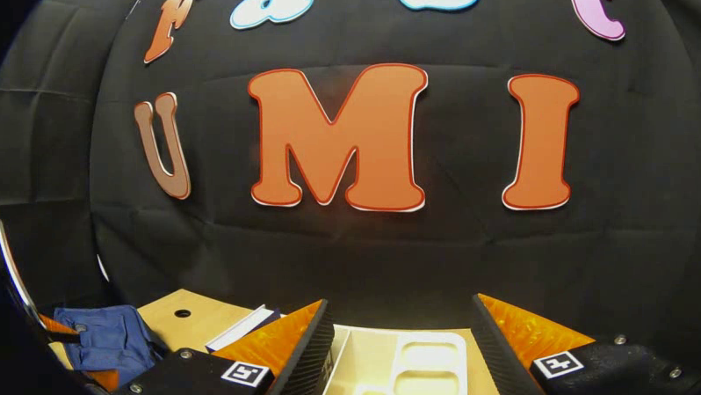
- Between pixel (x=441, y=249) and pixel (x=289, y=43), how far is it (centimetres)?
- around 55.0 cm
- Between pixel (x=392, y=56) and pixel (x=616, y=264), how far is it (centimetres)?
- around 71.7 cm
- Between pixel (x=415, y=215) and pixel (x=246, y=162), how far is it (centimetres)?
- around 35.9 cm
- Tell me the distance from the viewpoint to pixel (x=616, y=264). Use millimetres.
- around 417 mm
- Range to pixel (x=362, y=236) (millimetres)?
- around 542 mm
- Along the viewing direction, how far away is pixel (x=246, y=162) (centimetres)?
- around 55.3 cm
